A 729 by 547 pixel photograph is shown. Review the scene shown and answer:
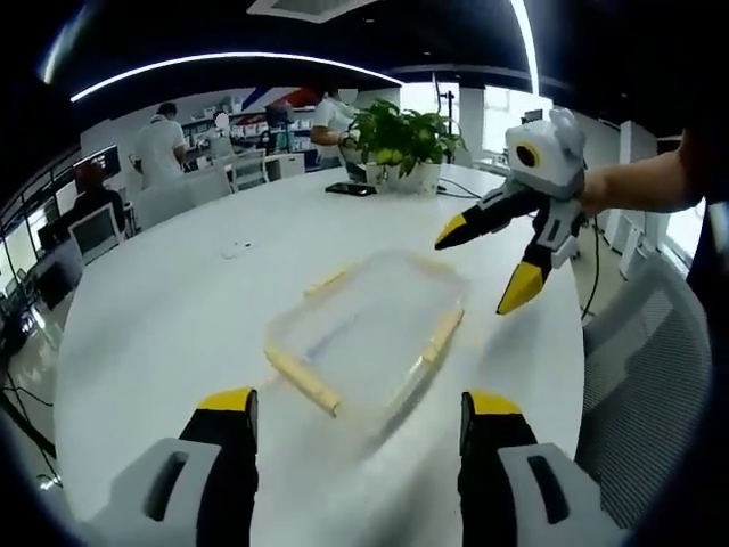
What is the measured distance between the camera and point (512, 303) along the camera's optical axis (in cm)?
16.2

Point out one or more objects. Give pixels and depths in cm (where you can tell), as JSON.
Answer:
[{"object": "clear plastic container", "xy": [368, 327]}, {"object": "white round table", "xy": [148, 331]}, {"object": "potted plant", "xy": [399, 138], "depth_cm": 65.3}]

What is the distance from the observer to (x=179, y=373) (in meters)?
0.193

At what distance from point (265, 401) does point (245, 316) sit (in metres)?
0.126

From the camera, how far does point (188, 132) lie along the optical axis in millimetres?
3523

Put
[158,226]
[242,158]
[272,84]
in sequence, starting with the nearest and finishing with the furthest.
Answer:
[158,226]
[242,158]
[272,84]

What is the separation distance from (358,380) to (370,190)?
0.657 metres

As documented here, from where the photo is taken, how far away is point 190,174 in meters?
0.766

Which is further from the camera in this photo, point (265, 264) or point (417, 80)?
point (417, 80)

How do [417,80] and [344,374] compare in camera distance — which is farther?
[417,80]

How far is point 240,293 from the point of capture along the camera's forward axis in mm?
311

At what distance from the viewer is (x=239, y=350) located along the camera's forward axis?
229 millimetres

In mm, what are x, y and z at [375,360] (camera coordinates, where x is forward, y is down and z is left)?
(222, 75, -14)

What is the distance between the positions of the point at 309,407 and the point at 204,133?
6.011 meters

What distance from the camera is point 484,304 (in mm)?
291

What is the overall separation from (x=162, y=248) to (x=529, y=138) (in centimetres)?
72.7

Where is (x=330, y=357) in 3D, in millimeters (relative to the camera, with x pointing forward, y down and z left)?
(225, 73, 29)

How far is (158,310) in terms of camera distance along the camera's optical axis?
272mm
